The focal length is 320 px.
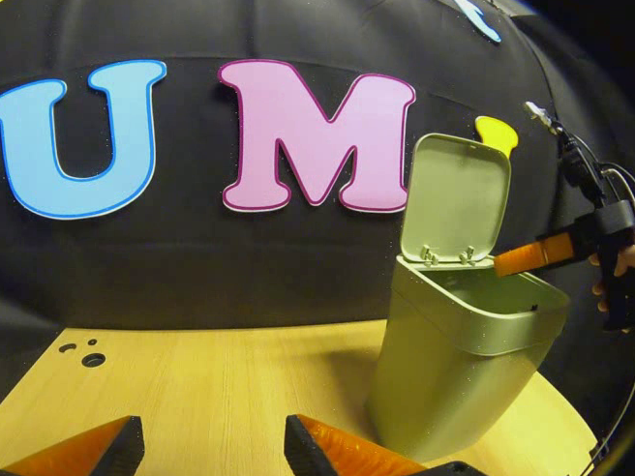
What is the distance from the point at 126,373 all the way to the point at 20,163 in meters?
0.495

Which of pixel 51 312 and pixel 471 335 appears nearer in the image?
pixel 471 335

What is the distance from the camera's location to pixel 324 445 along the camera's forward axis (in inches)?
4.06

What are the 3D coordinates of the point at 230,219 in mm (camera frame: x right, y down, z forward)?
(-148, -39, 520)

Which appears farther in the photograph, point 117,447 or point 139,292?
point 139,292

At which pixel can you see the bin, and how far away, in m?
(439,372), 0.288 m

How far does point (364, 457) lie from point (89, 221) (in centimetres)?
55.7

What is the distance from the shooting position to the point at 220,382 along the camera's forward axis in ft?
1.523

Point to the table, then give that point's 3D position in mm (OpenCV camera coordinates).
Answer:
[207,382], at (-179, 287, 458)

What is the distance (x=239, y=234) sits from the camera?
1.758 ft

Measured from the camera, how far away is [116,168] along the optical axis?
16.31 inches

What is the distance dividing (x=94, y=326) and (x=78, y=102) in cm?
54.7

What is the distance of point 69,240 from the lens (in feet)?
1.414

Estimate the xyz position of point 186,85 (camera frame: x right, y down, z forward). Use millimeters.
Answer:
(-182, -291, 417)

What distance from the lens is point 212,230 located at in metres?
0.517

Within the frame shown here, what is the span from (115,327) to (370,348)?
57.1cm

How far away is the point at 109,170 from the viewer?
0.410 m

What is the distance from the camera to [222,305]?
58.6cm

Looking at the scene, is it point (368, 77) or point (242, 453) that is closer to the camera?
point (242, 453)
